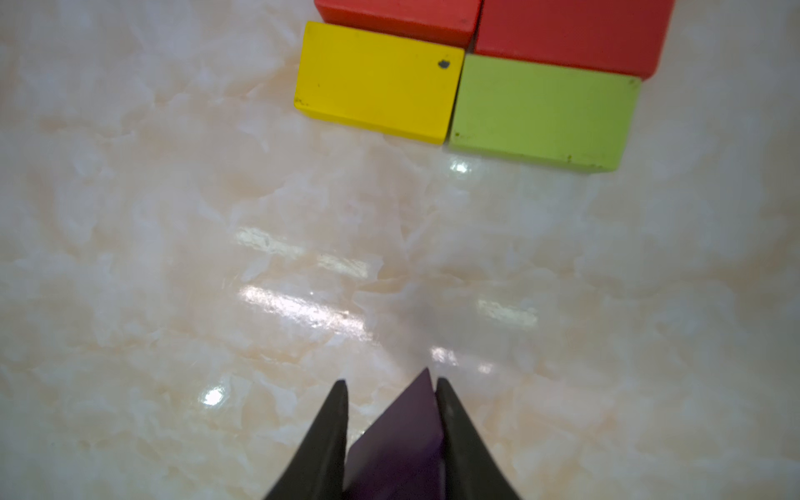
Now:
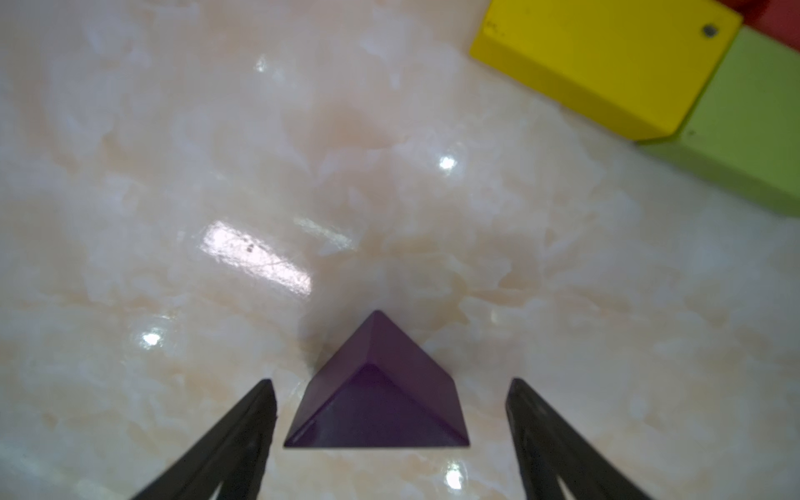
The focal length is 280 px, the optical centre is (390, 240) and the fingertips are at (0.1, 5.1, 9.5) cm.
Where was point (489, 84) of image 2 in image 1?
[329, 132]
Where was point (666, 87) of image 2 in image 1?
[428, 108]
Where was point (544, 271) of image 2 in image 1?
[409, 258]
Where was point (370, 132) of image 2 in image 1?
[258, 184]
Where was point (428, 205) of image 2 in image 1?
[309, 227]
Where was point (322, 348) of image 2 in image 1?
[259, 351]
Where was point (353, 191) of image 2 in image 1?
[256, 230]
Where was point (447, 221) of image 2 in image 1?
[325, 236]
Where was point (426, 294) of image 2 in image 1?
[325, 295]
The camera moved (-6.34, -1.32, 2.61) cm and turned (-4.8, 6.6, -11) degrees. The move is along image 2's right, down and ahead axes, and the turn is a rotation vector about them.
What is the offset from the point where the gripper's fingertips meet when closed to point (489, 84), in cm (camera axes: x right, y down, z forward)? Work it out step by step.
Same point in image 1: (329, 132)
Lens distortion: small
With the camera's turn undone = (329, 132) rotated by (4.8, -6.6, 11) degrees = (317, 87)
Disparity in x = 317 - 489 = -172 px
Pixels from centre = 317 - 390 = -73 px
Depth = (focal length × move right - pixels from centre × move ahead) / disparity = (280 × (-6.34) - (-73) × 2.61) / (-172) = (-1775.2 - (-190.53)) / (-172) = -1584.67 / (-172) = 9.2 cm
Right of the camera ≈ 3.3 cm
Down from the camera ≈ -4.8 cm
Offset = (right, down, depth) - fingertips = (3.3, -4.8, 9.2) - (0.1, 5.1, 9.5) = (3.2, -9.9, -0.3) cm
Between the fingers? no
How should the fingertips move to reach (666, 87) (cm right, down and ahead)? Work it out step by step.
Same point in image 1: (428, 108)
Lens distortion: small
With the camera's turn undone = (428, 108) rotated by (4.8, -6.6, 11) degrees = (424, 87)
Disparity in x = 424 - 666 = -242 px
Pixels from centre = 424 - 390 = 34 px
Depth = (focal length × move right - pixels from centre × move ahead) / disparity = (280 × (-6.34) - 34 × 2.61) / (-242) = (-1775.2 - 88.74) / (-242) = -1863.94 / (-242) = 7.7 cm
Right of the camera ≈ 7.6 cm
Down from the camera ≈ -3.9 cm
Offset = (right, down, depth) - fingertips = (7.6, -3.9, 7.7) - (0.1, 5.1, 9.5) = (7.5, -9.0, -1.8) cm
Between the fingers? no
